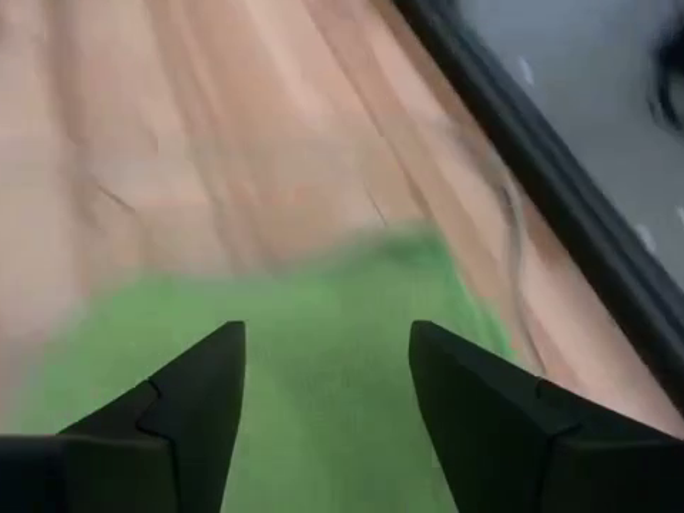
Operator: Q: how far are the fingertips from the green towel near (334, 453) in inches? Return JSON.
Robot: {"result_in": 4.4}
